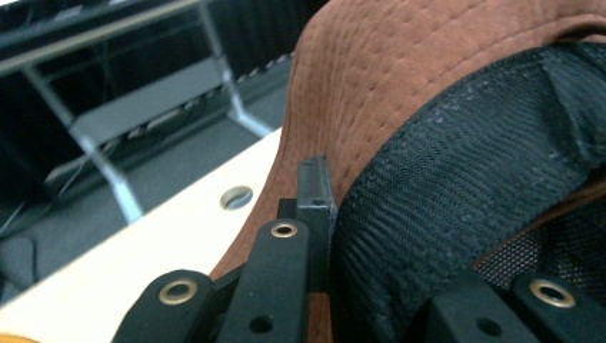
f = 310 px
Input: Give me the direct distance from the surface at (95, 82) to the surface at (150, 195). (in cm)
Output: approximately 70.4 cm
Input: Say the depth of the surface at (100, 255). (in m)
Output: approximately 0.414 m
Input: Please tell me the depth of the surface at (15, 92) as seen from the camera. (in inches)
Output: approximately 57.2 in
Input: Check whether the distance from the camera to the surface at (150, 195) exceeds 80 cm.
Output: yes
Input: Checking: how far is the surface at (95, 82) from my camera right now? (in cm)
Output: approximately 162.4 cm
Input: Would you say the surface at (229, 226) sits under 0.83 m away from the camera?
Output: yes
